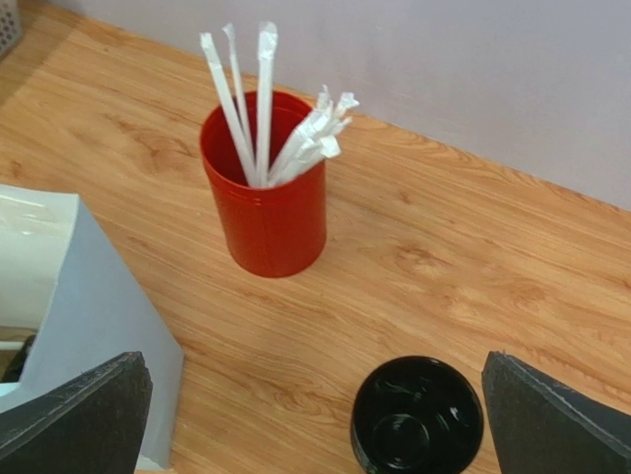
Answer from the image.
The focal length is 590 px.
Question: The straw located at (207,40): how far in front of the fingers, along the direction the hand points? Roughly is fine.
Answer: 0.37 m

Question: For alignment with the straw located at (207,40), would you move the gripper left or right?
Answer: left

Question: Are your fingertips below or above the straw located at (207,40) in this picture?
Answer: below

